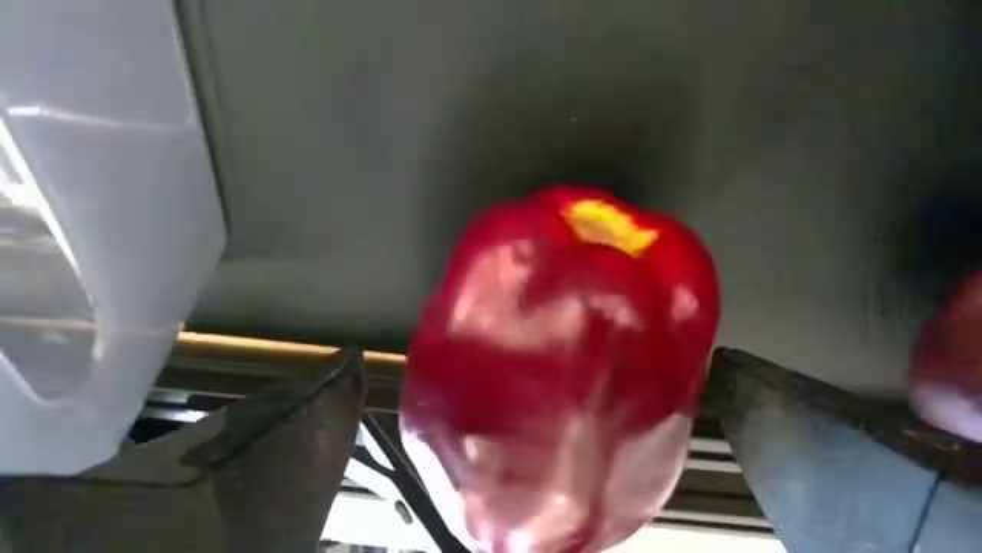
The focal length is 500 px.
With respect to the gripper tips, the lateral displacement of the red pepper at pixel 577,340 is 0.005 meters to the right.
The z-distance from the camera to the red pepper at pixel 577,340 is 0.090 meters.
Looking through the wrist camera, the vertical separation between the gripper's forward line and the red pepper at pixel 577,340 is 0.015 meters up.
